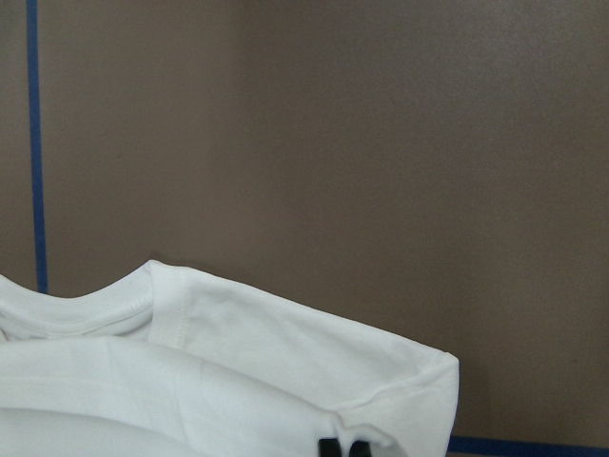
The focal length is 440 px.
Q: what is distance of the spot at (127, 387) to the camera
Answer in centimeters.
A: around 23.4 cm
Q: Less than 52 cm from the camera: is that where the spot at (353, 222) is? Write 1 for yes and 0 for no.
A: 1
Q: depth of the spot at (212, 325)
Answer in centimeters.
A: around 29.9 cm
